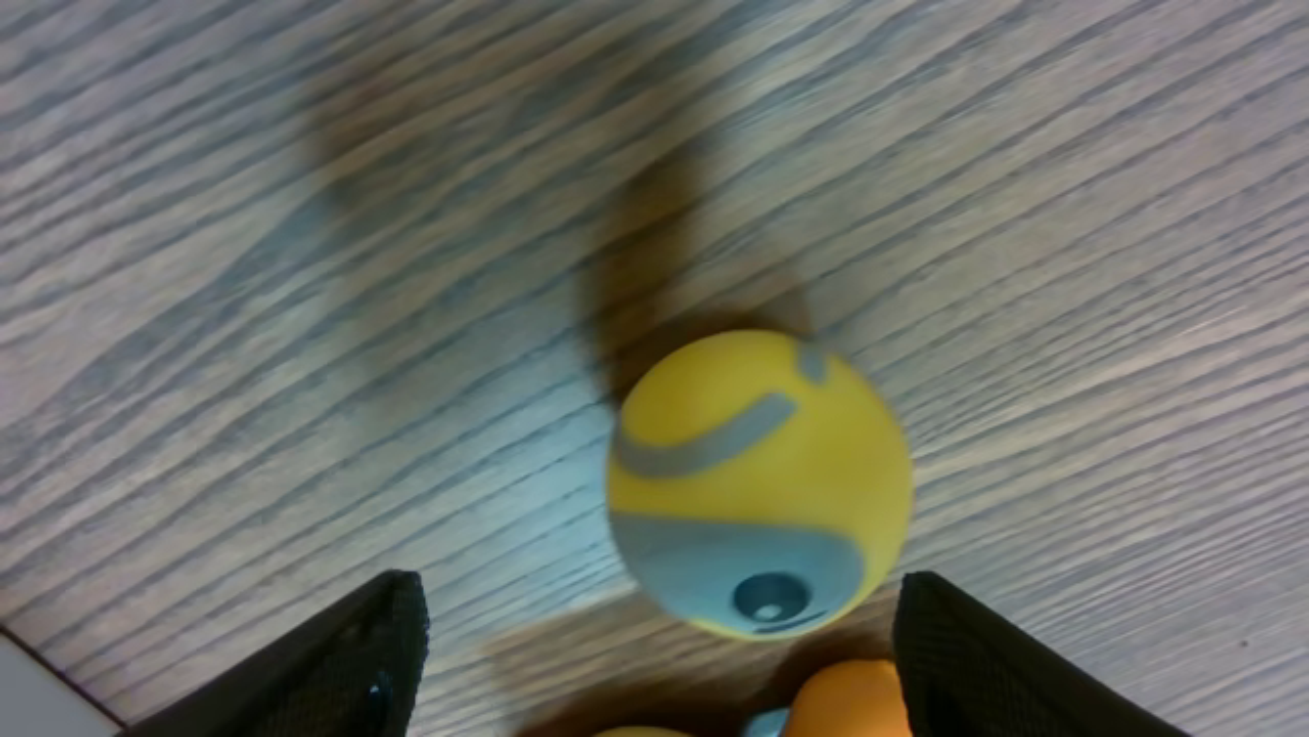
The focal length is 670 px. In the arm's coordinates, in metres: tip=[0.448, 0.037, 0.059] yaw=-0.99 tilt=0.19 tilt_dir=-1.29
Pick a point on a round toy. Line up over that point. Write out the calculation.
Round toy: pixel (761, 473)
Going straight down, the gripper lands at: (625, 507)
Error right in the picture ≈ 0.021 m
Error up in the picture ≈ 0.012 m
Picture right, in the arm's axes = (cos(yaw), sin(yaw)) = (cos(-0.99), sin(-0.99)) = (0.549, -0.836)
Picture up, in the arm's axes = (-sin(yaw), cos(yaw)) = (0.836, 0.549)
Move = error right · picture right + error up · picture up = 0.021 · (0.549, -0.836) + 0.012 · (0.836, 0.549) = (0.022, -0.011) m
Target = tip + move = (0.448, 0.037) + (0.022, -0.011) = (0.470, 0.026) m
Length of the move = √(0.022² + (-0.011)²) = 0.025 m
Lined up already (within 0.02 m)? 0.025 ≥ 0.02, so no
